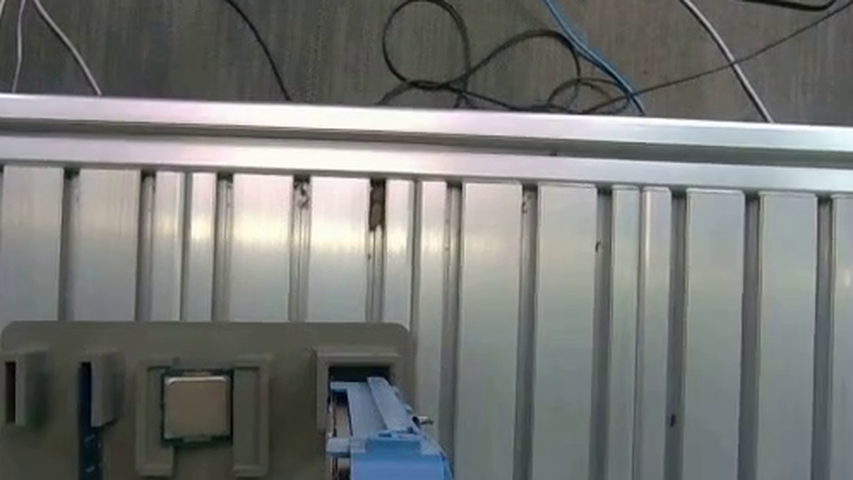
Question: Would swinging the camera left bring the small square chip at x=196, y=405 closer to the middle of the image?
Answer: yes

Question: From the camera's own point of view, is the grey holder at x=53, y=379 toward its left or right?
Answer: left

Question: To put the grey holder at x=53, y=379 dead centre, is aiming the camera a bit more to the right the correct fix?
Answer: no

